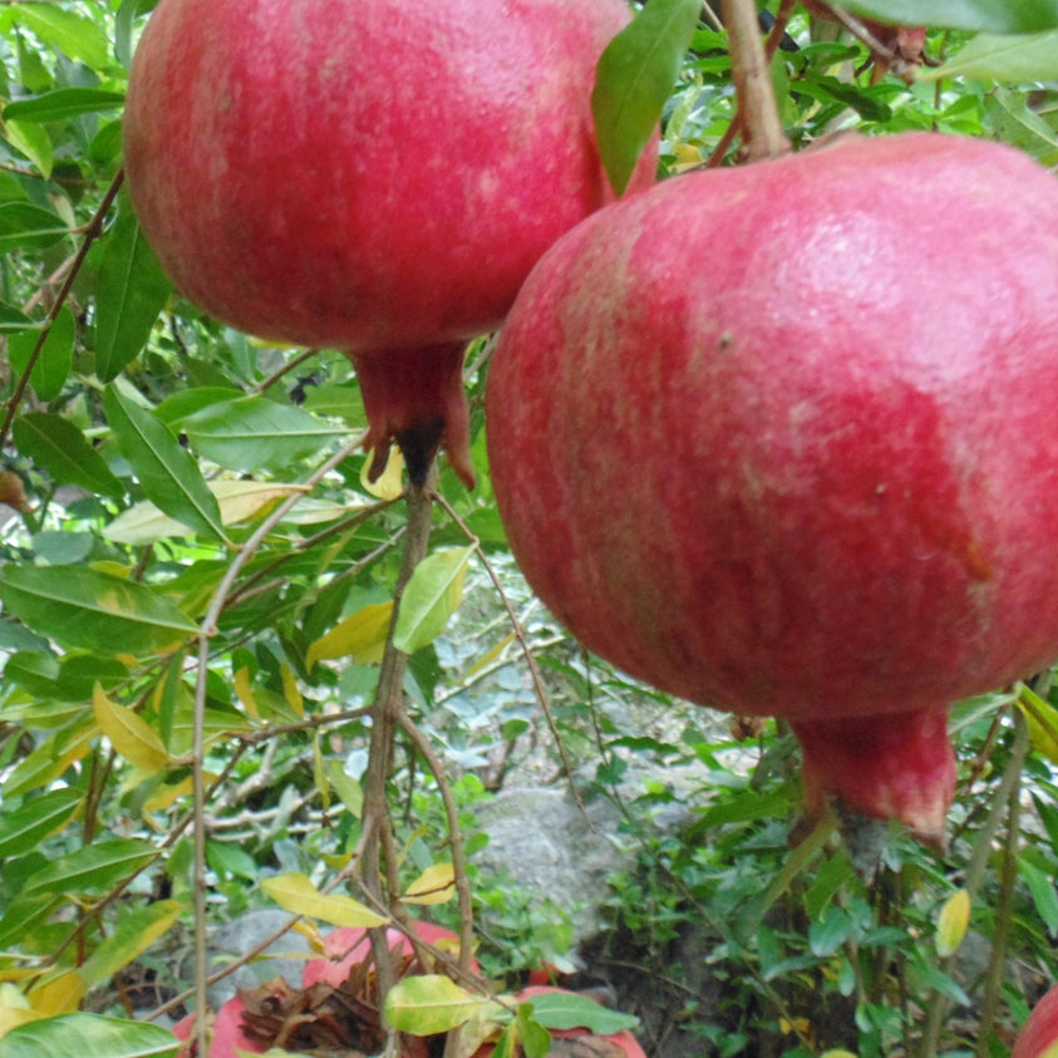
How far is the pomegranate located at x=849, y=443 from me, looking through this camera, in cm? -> 19.1 cm.
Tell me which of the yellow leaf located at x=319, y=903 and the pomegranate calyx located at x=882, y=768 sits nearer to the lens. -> The pomegranate calyx.
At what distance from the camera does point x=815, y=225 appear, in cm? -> 20.0 cm.
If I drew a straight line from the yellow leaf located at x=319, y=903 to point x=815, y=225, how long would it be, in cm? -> 19.2 cm.
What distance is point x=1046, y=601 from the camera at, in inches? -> 7.7 in.
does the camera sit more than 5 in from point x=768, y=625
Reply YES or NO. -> YES.
